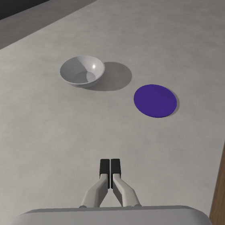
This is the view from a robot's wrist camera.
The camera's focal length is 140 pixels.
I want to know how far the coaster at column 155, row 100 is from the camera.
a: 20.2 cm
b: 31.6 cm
b
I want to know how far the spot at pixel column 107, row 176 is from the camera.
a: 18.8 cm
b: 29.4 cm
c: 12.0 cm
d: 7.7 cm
c
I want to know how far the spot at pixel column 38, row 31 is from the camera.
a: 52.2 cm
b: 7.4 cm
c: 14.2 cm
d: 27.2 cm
a
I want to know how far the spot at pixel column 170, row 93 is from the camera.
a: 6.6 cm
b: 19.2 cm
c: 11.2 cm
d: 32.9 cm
d
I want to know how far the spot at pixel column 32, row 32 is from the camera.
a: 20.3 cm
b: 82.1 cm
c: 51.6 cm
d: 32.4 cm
c
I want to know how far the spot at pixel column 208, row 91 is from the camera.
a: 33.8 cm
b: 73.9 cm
a
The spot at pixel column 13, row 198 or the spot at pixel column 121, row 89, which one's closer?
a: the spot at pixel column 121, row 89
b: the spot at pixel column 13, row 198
b
